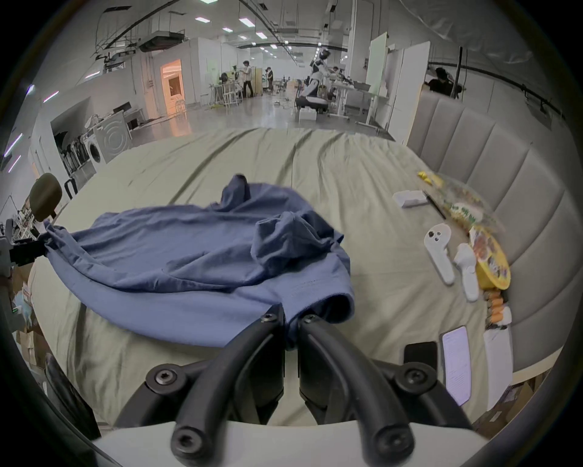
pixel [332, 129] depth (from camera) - 248.4 centimetres
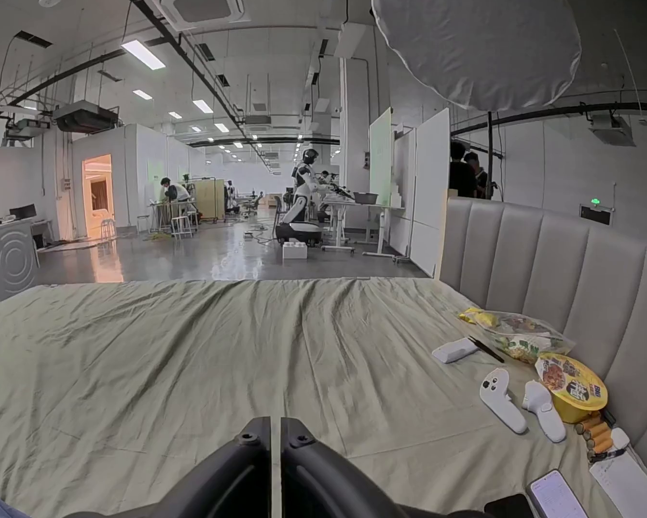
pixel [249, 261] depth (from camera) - 356.9 centimetres
